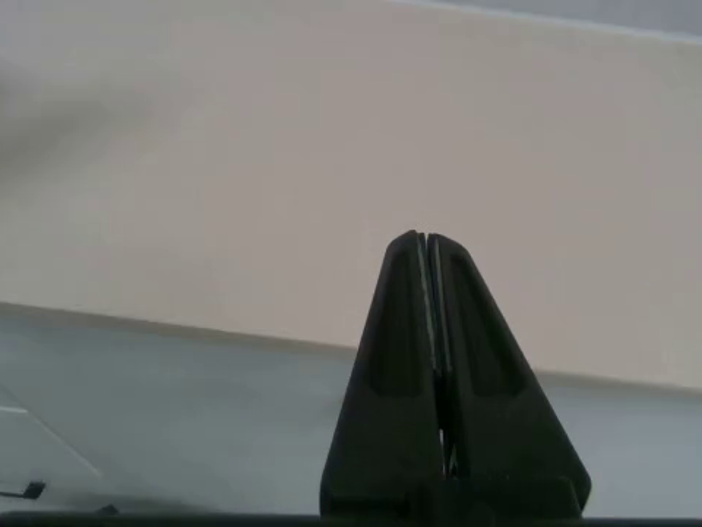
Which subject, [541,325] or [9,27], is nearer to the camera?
[541,325]

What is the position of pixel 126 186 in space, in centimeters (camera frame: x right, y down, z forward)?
(-17.1, -5.9, 38.1)

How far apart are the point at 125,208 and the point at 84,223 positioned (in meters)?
0.028

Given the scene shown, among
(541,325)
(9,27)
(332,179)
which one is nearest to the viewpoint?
(541,325)

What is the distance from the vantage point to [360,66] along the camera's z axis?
1.709 feet

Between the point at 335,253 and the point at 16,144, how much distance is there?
0.277 meters

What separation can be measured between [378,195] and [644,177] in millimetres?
254

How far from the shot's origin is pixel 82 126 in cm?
42.5

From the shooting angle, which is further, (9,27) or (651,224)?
(9,27)

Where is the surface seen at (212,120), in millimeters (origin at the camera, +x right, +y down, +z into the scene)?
(-123, -128, 442)

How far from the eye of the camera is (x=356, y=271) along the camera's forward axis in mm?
340

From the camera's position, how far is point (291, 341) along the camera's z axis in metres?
0.312

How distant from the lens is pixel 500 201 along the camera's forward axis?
39.5 centimetres

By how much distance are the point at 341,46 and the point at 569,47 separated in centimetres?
29.5

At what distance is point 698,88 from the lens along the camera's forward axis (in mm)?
542

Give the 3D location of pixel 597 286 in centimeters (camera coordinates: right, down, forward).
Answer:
(18.4, 1.7, 34.3)

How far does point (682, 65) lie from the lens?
58.0 cm

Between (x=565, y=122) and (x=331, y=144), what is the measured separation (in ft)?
0.807

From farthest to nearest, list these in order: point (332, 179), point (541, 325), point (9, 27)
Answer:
point (9, 27), point (332, 179), point (541, 325)

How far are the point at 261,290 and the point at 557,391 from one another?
0.212m

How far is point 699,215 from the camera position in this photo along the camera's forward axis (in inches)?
15.55

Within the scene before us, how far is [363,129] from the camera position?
448 millimetres
